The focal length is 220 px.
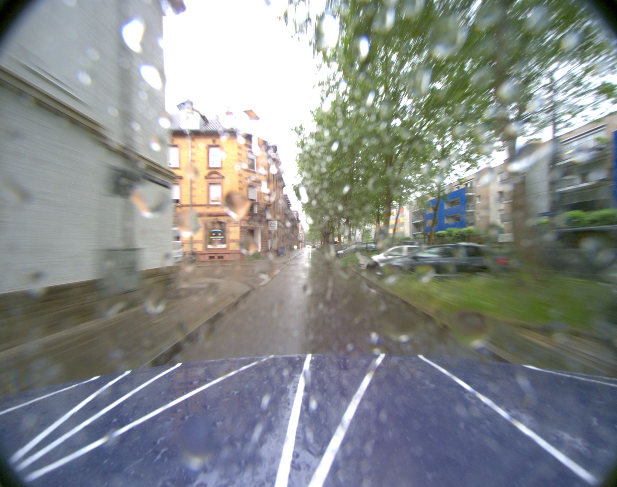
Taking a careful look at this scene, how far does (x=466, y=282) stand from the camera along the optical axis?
702cm

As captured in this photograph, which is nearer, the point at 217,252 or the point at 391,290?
the point at 391,290

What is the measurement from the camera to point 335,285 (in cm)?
1070

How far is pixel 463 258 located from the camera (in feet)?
23.9

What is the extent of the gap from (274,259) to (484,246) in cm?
2694

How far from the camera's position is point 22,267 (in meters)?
3.19

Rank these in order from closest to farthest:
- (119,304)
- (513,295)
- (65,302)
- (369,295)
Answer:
1. (65,302)
2. (119,304)
3. (513,295)
4. (369,295)

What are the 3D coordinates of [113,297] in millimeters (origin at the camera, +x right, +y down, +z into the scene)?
(-4057, 1072, 4487)

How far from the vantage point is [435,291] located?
6100 millimetres

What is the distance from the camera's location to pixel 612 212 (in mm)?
19669

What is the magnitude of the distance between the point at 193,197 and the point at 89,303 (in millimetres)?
16917

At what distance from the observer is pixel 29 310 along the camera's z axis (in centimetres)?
319

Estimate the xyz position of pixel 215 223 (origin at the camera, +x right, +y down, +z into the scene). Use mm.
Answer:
(-8335, -1991, 19094)

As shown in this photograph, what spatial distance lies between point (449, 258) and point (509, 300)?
95.2 inches

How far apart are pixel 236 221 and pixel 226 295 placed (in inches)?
533

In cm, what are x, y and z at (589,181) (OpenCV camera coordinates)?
(2592, -595, 2004)

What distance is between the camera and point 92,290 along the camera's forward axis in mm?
4137

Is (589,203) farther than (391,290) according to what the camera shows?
Yes

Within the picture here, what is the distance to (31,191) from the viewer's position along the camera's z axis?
10.8ft

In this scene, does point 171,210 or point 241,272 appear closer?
point 171,210

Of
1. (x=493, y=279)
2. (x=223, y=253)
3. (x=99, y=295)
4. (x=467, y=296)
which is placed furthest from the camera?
(x=223, y=253)

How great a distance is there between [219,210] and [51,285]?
54.1 feet

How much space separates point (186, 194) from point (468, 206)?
42913 millimetres
